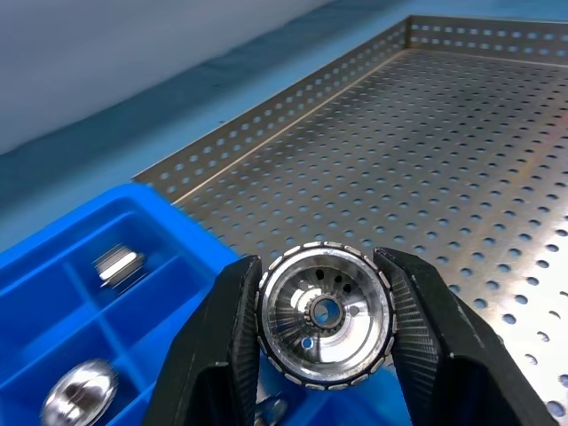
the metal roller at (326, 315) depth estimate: 9.7 centimeters.
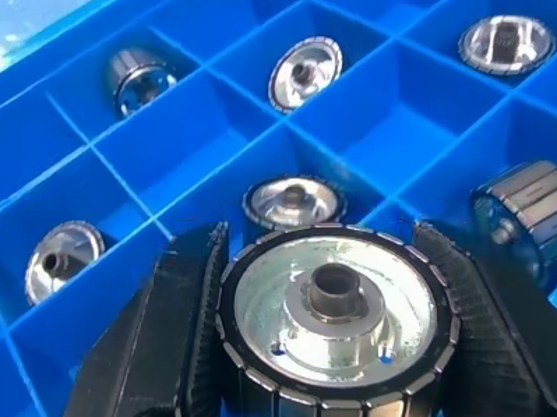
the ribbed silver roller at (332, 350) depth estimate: 7.4 centimeters.
